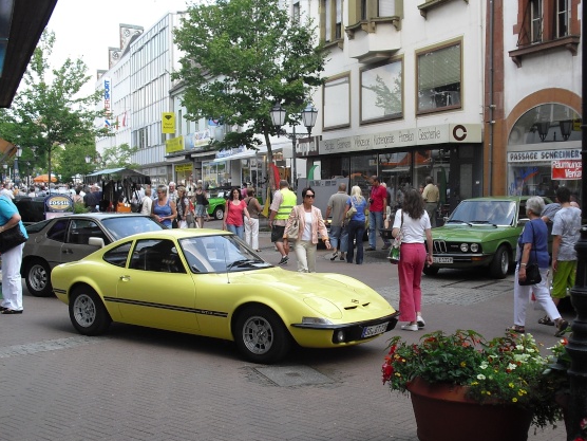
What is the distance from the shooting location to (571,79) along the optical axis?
827 inches

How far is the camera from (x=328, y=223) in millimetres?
24691

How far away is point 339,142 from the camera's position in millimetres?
32319

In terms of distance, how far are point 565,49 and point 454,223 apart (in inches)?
266

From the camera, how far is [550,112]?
21.8 m

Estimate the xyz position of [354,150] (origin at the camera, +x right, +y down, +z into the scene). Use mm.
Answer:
(2319, -2652, 30948)

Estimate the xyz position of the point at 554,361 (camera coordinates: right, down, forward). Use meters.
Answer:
(1.53, 0.82, 4.66)

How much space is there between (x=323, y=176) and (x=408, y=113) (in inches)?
297

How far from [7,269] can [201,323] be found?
4.41m

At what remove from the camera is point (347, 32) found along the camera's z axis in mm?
30749

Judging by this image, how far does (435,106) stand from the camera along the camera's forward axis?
87.8 feet

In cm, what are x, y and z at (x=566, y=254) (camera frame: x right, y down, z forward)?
(319, 39, 932)

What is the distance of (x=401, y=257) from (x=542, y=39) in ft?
45.5

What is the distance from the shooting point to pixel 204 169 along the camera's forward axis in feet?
199

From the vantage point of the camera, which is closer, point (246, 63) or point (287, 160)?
point (246, 63)

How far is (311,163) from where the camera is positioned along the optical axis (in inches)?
1408

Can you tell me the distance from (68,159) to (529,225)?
67.8m

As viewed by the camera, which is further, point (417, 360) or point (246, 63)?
point (246, 63)

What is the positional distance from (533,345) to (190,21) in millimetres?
29706

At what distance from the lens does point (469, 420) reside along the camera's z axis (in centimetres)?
481

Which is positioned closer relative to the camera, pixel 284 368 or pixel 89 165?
pixel 284 368

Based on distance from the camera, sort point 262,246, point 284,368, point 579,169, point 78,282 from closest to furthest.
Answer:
point 284,368 < point 78,282 < point 579,169 < point 262,246

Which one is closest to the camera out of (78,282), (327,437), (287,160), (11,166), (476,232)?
(327,437)
